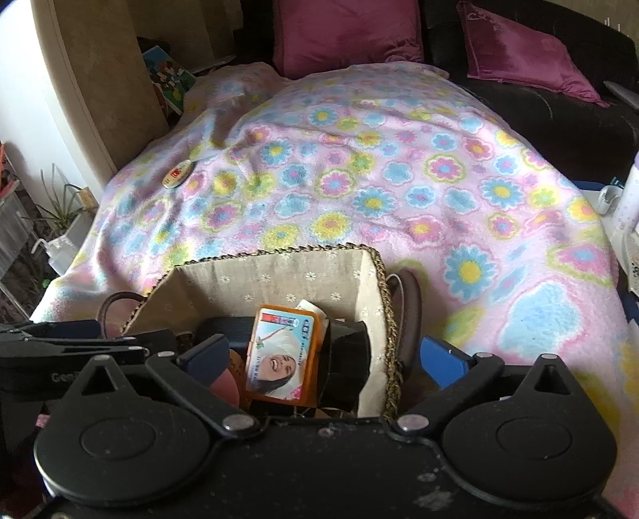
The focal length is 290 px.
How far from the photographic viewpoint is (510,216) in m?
0.329

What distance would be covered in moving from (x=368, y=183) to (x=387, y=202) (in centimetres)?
6.0

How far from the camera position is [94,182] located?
55.6 cm

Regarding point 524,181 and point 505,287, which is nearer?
point 505,287

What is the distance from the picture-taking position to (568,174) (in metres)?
0.766

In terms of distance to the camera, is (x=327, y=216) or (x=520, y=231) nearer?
(x=520, y=231)

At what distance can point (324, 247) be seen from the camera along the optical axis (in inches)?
11.27

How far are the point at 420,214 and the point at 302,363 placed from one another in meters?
0.245

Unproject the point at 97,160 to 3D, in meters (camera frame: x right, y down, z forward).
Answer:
(-0.554, -0.249, 0.538)

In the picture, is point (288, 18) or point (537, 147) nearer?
point (537, 147)

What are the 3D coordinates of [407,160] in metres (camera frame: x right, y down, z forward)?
(0.137, -0.171, 0.469)

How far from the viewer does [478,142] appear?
46.2cm

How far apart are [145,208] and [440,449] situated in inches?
23.52

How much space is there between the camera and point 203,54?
1089mm

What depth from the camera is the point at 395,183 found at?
1.458ft

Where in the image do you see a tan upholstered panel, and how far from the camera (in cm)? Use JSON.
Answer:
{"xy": [99, 80], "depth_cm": 49.8}

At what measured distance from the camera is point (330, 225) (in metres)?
0.378

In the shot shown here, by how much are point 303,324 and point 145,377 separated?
185 millimetres
